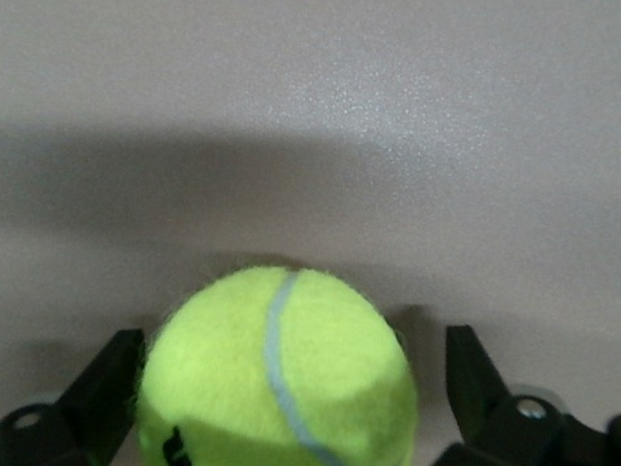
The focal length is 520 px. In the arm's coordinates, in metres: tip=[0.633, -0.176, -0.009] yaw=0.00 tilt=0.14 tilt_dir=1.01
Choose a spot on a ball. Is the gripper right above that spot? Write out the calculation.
Ball: pixel (279, 373)
Spot straight below the gripper: (297, 344)
Offset right in the image ≈ -0.004 m
Offset up in the image ≈ 0.015 m, after correcting for the viewing angle (in raw pixels, the point is below the landing spot)
Image right, in the arm's axes = (cos(yaw), sin(yaw)) = (cos(0.00), sin(0.00)) = (1.000, 0.000)
Image up, in the arm's axes = (-sin(yaw), cos(yaw)) = (0.000, 1.000)
Move = offset right × image right + offset up × image up = -0.004 × (1.000, 0.000) + 0.015 × (0.000, 1.000) = (-0.004, 0.015) m
New position = tip + move = (0.633, -0.176) + (-0.004, 0.015) = (0.629, -0.161) m
Length of the move = √((-0.004)² + 0.015²) = 0.016 m
Lined up (within 0.02 m)? 0.016 < 0.02, so yes
